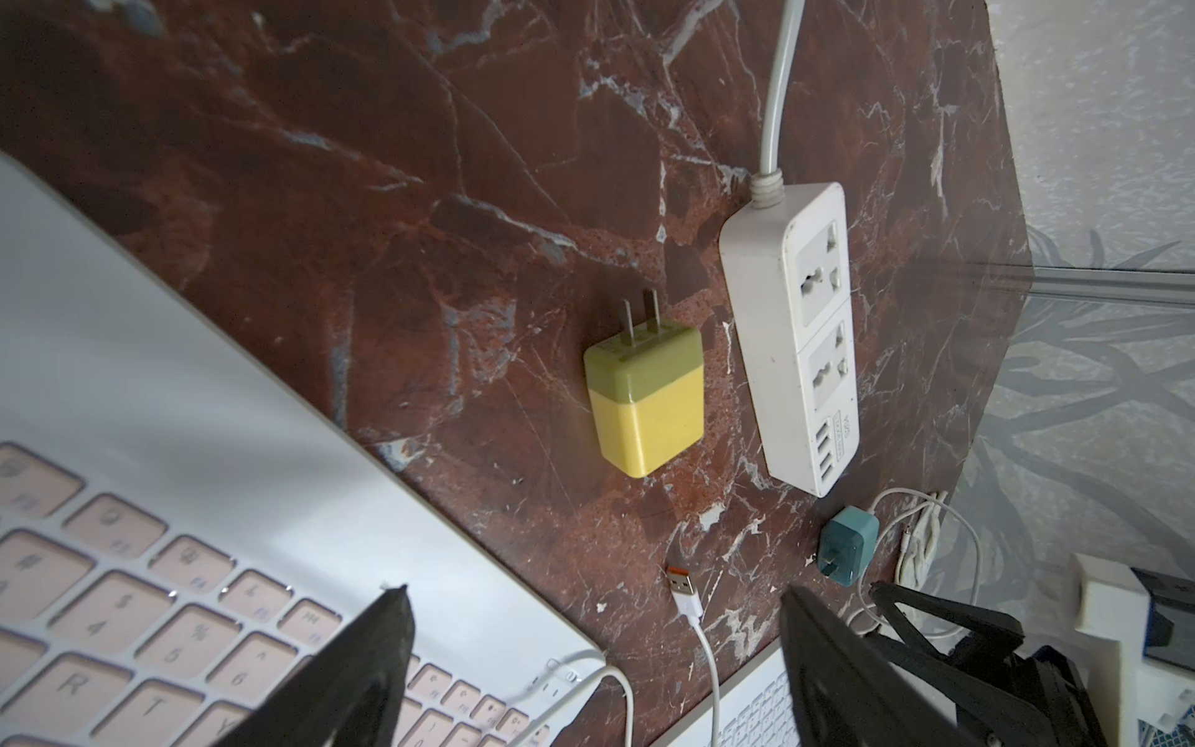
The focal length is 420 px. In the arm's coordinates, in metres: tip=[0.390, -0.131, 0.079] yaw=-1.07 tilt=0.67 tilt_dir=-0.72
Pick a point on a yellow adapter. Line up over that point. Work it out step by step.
Yellow adapter: pixel (647, 401)
Going straight down, the gripper lands at: (482, 486)
Error right in the image: about 0.050 m
Error up in the image: about 0.026 m
Image right, in the arm's axes = (cos(yaw), sin(yaw)) = (cos(-1.07), sin(-1.07)) = (0.480, -0.877)
Image up, in the arm's axes = (-sin(yaw), cos(yaw)) = (0.877, 0.480)
Move = error right * image right + error up * image up = 0.050 * (0.480, -0.877) + 0.026 * (0.877, 0.480) = (0.047, -0.031) m
Target = tip + move = (0.390, -0.131) + (0.047, -0.031) = (0.437, -0.162) m
Distance to move = sqrt(0.047^2 + (-0.031)^2) = 0.056 m
Already lined up (within 0.02 m)? 0.056 >= 0.02, so no
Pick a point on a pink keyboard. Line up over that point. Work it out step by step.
Pink keyboard: pixel (129, 581)
Going straight down, the gripper lands at: (482, 486)
Error right in the image: about -0.083 m
Error up in the image: about 0.006 m (measured in the arm's xy plane; from this camera angle, the point appears below the landing spot)
Image right, in the arm's axes = (cos(yaw), sin(yaw)) = (cos(-1.07), sin(-1.07)) = (0.480, -0.877)
Image up, in the arm's axes = (-sin(yaw), cos(yaw)) = (0.877, 0.480)
Move = error right * image right + error up * image up = -0.083 * (0.480, -0.877) + 0.006 * (0.877, 0.480) = (-0.035, 0.076) m
Target = tip + move = (0.390, -0.131) + (-0.035, 0.076) = (0.355, -0.055) m
Distance to move = sqrt((-0.035)^2 + 0.076^2) = 0.084 m
Already lined up (within 0.02 m)? 0.084 >= 0.02, so no
